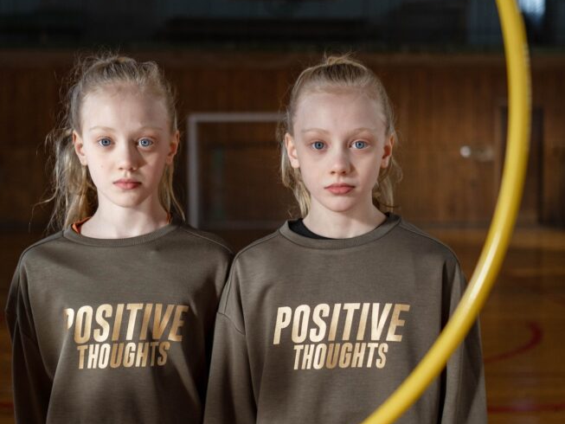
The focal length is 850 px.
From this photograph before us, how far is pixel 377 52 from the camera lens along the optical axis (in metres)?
15.2

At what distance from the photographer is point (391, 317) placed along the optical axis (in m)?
1.49

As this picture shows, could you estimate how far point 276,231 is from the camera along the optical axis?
63.6 inches

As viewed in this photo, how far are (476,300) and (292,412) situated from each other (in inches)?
16.7

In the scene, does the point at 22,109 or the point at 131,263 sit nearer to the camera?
the point at 131,263

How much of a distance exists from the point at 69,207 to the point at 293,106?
21.5 inches

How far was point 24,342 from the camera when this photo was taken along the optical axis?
5.45ft

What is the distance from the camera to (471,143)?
16.0 metres

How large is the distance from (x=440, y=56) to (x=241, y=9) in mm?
3690

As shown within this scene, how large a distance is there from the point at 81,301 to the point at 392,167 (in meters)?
0.67

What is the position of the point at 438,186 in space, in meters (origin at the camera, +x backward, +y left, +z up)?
(-16.02, -2.92, 0.48)

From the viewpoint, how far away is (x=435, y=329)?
1.49m

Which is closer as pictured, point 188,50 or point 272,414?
point 272,414

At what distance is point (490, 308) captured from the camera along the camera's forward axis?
6.97 meters

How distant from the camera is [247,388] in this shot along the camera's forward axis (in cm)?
154

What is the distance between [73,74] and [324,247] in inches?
30.0

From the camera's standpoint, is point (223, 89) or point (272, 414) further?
point (223, 89)

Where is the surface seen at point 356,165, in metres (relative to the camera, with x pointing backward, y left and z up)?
(-1.49, -0.13, 0.08)

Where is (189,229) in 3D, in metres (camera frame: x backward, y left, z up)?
(-1.64, 0.18, -0.03)

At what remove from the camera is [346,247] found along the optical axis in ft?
5.02

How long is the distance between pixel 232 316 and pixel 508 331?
476cm
